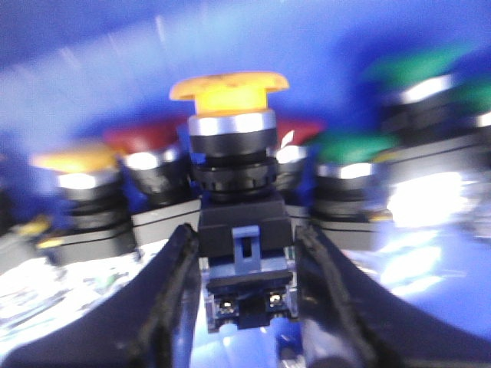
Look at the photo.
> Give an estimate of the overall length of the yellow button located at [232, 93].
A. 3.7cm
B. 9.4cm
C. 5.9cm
A. 3.7cm
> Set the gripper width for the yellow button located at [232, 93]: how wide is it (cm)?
1.3cm
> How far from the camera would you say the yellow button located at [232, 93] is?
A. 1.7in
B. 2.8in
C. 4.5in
C. 4.5in
